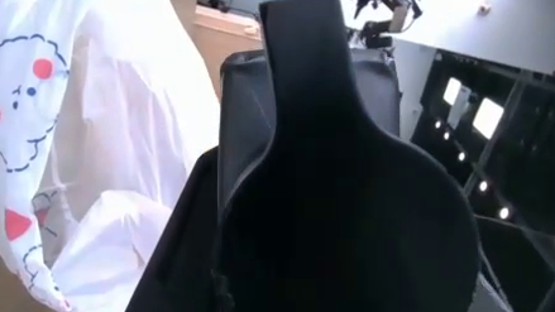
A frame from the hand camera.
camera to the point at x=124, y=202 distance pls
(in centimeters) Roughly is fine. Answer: About 47 centimeters.
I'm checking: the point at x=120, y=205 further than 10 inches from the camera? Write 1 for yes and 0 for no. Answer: 1
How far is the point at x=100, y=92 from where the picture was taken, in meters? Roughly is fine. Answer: About 0.46 meters.
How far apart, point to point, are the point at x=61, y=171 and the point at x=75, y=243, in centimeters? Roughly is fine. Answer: About 9 centimeters.
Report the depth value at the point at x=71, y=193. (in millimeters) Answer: About 481 millimeters.
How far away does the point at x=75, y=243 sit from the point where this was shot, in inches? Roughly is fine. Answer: About 17 inches.
